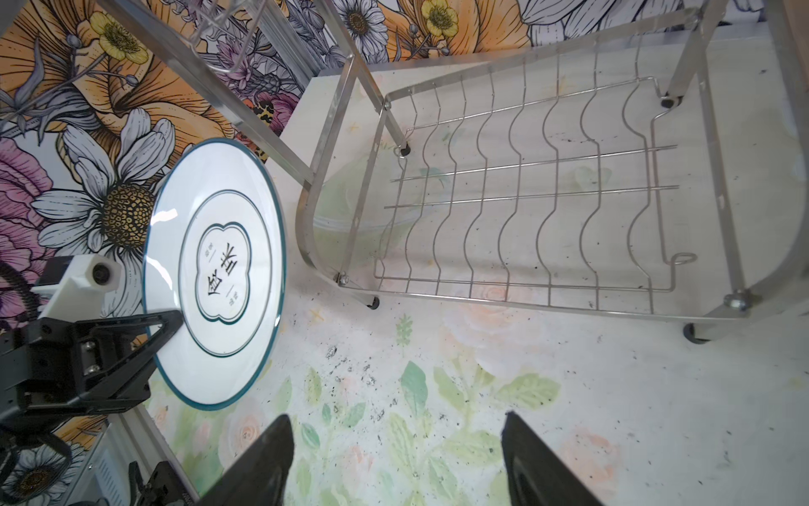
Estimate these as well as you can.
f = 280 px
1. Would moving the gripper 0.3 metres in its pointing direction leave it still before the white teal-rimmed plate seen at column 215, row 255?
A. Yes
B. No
B.
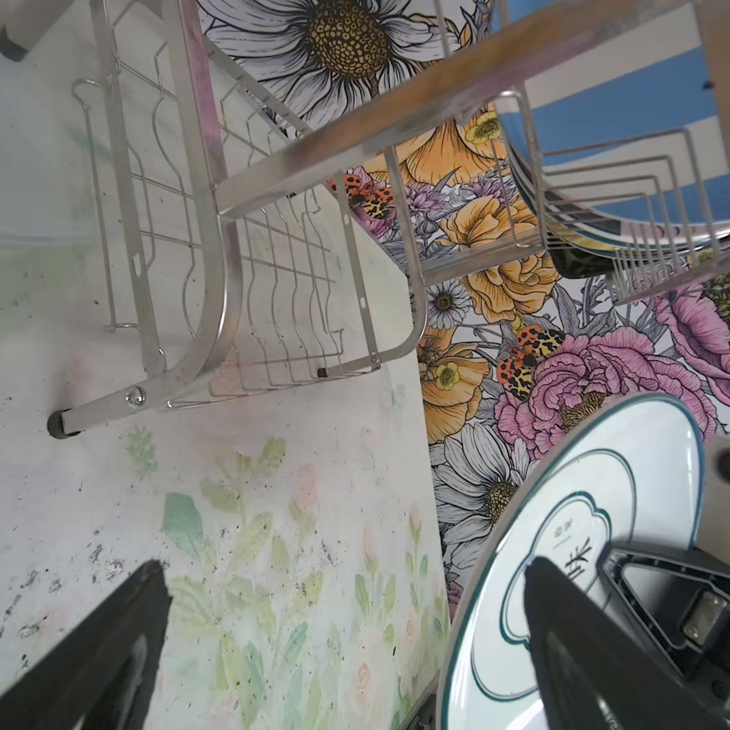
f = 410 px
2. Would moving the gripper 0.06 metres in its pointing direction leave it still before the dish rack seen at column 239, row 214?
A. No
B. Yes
B.
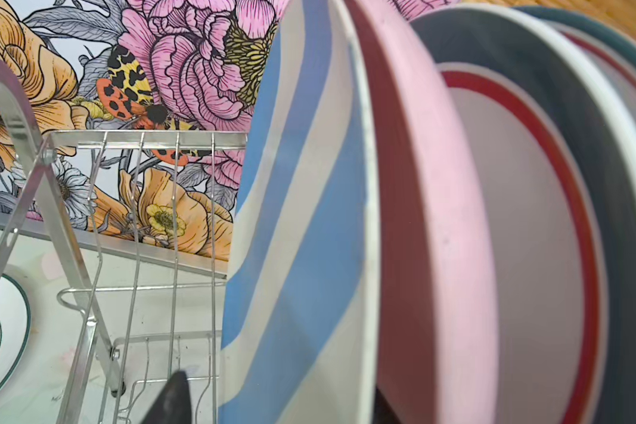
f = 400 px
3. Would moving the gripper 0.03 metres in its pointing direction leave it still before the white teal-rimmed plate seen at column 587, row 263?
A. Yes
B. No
B.
